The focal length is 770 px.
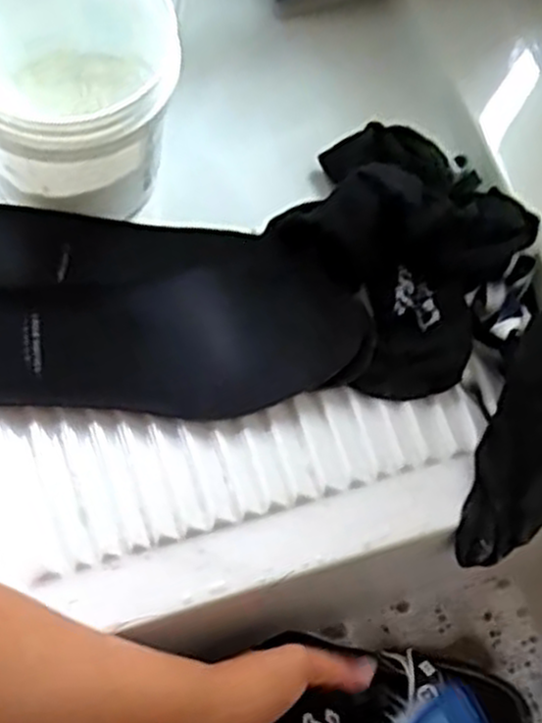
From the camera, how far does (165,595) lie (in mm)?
415

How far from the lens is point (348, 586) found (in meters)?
0.492

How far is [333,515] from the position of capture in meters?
0.453

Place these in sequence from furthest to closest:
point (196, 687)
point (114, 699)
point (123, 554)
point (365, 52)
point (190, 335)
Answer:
1. point (365, 52)
2. point (190, 335)
3. point (123, 554)
4. point (196, 687)
5. point (114, 699)

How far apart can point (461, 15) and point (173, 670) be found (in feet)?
1.620

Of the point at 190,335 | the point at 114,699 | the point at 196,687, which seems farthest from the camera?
the point at 190,335

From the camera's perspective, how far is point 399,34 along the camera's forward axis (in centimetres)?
64.0

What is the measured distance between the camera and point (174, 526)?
0.429m

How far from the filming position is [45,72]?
1.739 ft

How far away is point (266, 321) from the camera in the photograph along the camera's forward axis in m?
0.474

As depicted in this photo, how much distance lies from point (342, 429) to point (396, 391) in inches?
1.54

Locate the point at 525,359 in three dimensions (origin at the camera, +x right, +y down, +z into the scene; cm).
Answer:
(14.6, 0.5, 48.7)

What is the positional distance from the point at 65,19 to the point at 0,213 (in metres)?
0.119

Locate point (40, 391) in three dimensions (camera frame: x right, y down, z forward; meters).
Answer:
(-0.131, 0.019, 0.438)

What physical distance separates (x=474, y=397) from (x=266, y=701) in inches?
8.87

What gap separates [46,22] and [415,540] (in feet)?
1.236

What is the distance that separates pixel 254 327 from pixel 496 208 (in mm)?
156

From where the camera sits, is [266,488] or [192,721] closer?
[192,721]

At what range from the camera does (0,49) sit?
1.672 feet

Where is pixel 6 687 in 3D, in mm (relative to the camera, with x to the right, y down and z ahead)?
(-115, 141, 306)

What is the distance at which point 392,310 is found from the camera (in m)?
0.493

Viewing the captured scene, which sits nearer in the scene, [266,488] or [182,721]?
[182,721]
